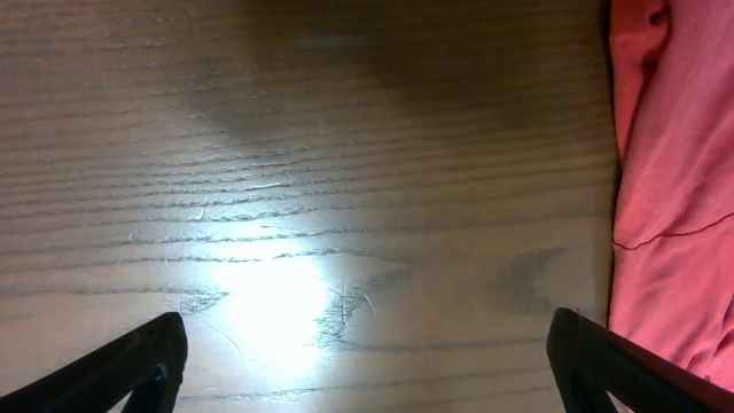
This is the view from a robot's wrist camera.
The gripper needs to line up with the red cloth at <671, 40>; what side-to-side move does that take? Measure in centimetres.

About 11.2 cm to the right.

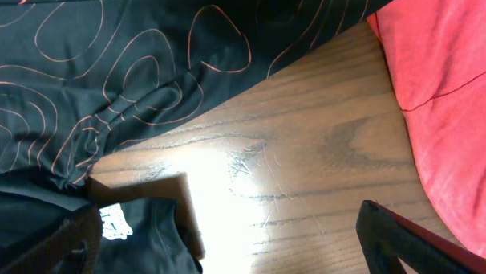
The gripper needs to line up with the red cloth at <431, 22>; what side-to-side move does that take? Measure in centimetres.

About 13.6 cm to the right.

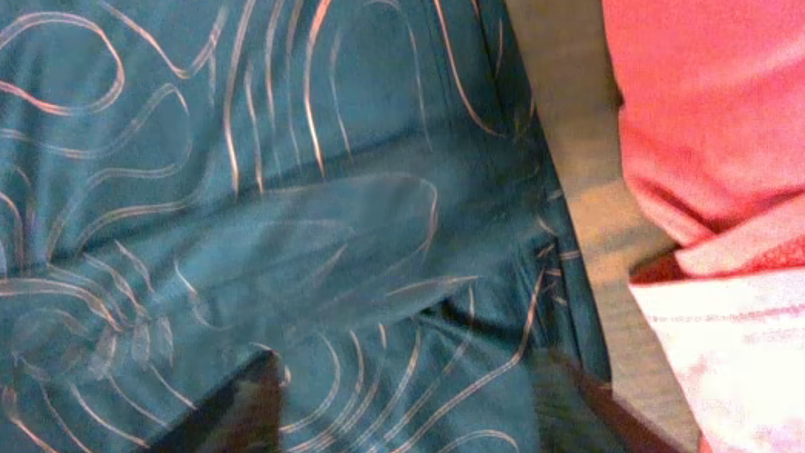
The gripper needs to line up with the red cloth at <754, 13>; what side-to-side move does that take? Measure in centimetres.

About 10.7 cm to the right.

